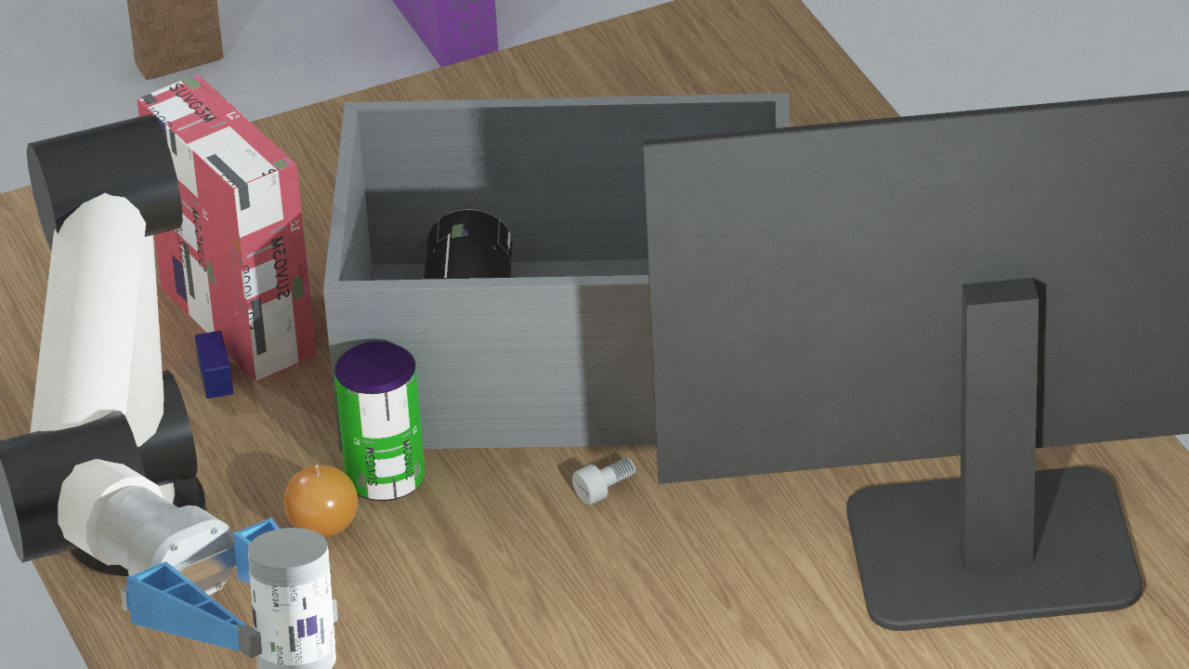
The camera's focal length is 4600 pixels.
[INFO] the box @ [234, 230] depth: 3.82 m
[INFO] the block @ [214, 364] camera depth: 3.88 m
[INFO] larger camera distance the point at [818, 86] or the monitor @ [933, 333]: the point at [818, 86]
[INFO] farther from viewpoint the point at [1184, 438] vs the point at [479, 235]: the point at [1184, 438]
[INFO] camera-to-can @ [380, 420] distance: 3.72 m
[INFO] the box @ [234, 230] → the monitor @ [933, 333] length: 0.63 m
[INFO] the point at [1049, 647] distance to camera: 3.61 m
